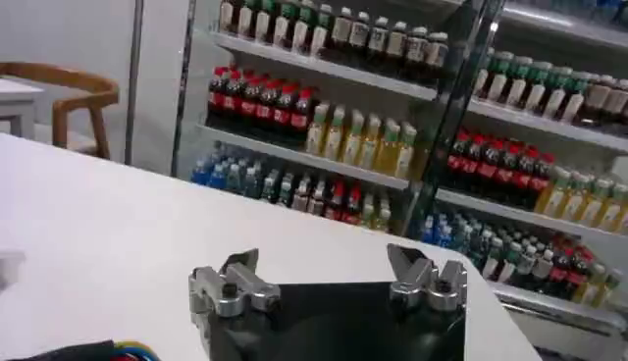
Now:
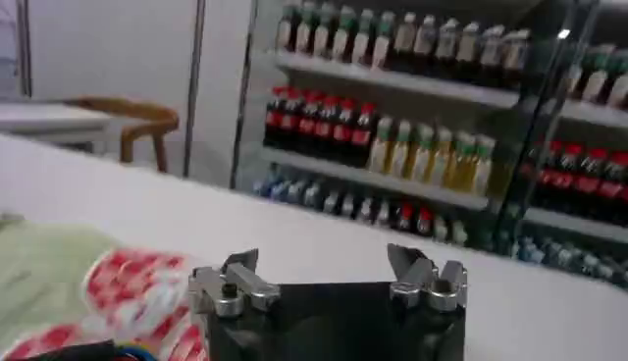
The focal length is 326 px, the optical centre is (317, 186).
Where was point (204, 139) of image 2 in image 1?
[147, 112]
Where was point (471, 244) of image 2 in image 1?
[394, 220]
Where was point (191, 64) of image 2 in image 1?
[132, 32]
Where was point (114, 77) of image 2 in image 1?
[42, 38]
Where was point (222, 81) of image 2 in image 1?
[166, 54]
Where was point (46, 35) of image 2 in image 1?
out of view
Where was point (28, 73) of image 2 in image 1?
out of view
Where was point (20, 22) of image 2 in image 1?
out of view
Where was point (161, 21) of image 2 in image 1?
out of view
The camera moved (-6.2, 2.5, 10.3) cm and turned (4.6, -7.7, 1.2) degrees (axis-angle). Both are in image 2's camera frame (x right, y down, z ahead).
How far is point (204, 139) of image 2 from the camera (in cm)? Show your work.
Same point in image 1: (147, 112)
Lens distortion: small
Without the rotation = (147, 112) rotated by (-4.6, 7.7, -1.2) degrees = (200, 145)
Shift in y = 145 - 139 = 6 px, too small to triangulate
Depth by eye ≈ 200.9 cm
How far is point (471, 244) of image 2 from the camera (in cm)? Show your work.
Same point in image 1: (394, 220)
Lens distortion: small
Without the rotation = (394, 220) rotated by (-4.6, 7.7, -1.2) degrees = (444, 247)
Shift in x = 444 - 471 = -27 px
Pixels from centre = 444 - 317 = 127 px
Depth = (focal length × move right - pixels from centre × move ahead) / shift = (326 × (-6.2) - 127 × 10.3) / (-27) = (-2021.2 - 1308.1) / (-27) = -3329.3 / (-27) = 123.3 cm
